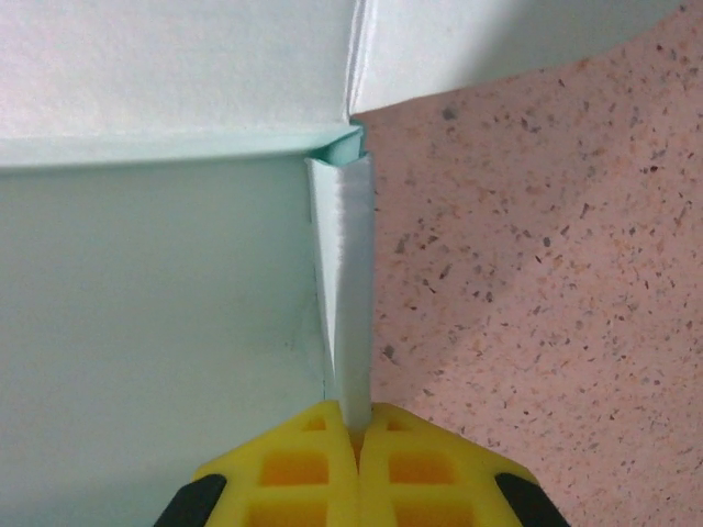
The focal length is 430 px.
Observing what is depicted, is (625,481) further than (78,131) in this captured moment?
Yes

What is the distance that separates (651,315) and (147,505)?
0.175 meters

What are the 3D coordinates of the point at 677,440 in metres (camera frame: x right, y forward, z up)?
(0.135, 0.177, -0.072)

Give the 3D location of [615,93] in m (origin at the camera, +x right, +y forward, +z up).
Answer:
(0.077, 0.125, 0.051)

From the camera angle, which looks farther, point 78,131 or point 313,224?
point 313,224

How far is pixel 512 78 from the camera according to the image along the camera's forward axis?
11.5 centimetres

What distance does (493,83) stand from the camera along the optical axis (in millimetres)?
114

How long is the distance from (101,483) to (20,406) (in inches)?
1.14

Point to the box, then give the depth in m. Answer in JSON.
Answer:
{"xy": [165, 307], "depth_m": 0.101}

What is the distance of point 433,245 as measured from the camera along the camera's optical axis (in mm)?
121

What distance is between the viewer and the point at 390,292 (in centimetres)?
12.1

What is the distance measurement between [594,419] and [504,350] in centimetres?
5.5

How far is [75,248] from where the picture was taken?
93 millimetres

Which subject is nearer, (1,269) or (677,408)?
(1,269)

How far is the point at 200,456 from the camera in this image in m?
0.116

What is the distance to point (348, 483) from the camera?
2.41 inches

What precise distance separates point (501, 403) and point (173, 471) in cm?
10.3

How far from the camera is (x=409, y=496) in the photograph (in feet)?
0.193
